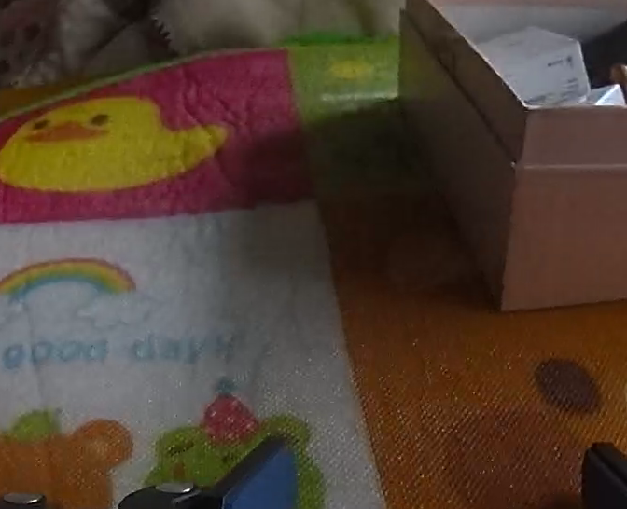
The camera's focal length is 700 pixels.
Checking the spot at pixel x=9, y=142 against the spot at pixel x=102, y=189, the farther from the camera turns out to be the spot at pixel x=9, y=142.
Comparing the spot at pixel x=334, y=254 and the spot at pixel x=436, y=392, the smaller distance from the camera belongs to the spot at pixel x=436, y=392.
Relative to the camera, the spot at pixel x=206, y=504 sits at a depth of eleven centimetres.
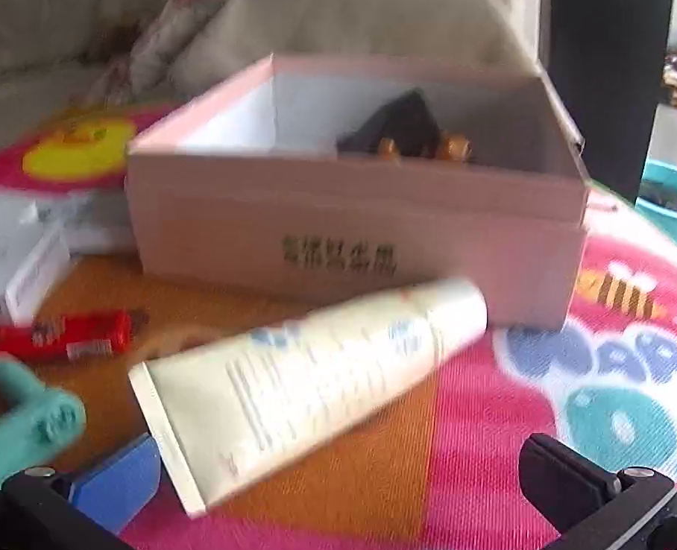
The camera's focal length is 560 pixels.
Checking the spot at pixel x=101, y=480 against the spot at pixel x=249, y=241, the farther from the camera turns out to be the spot at pixel x=249, y=241.
Comparing the spot at pixel x=346, y=62 and the spot at pixel x=136, y=58, the smaller distance from the camera belongs to the spot at pixel x=346, y=62.
Relative to the camera, the spot at pixel x=179, y=451 sits at a depth of fourteen centimetres.
